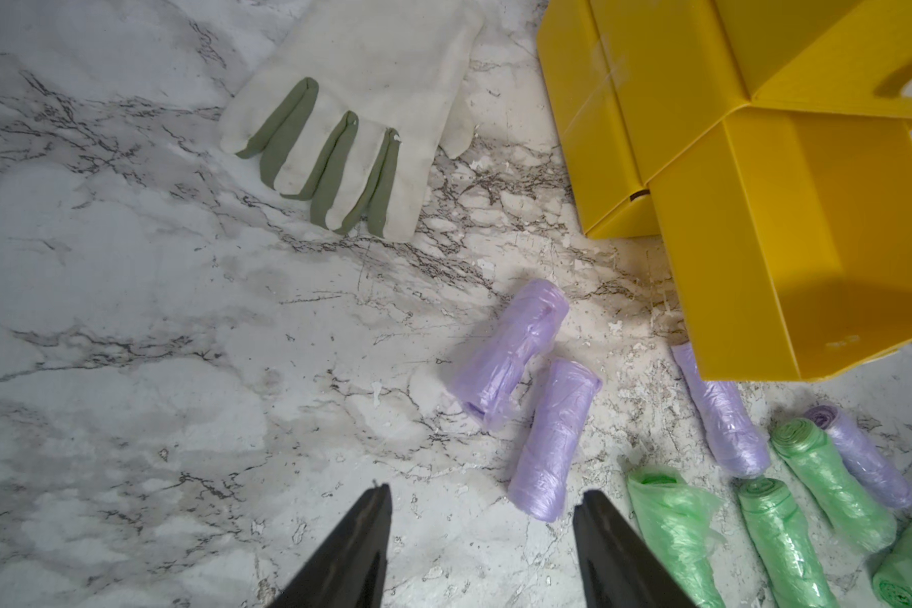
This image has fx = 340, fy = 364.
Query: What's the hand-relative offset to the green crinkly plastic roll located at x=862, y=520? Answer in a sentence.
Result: For the tool tip to get to the green crinkly plastic roll located at x=862, y=520, move it 314 millimetres to the right, 182 millimetres down and 113 millimetres forward.
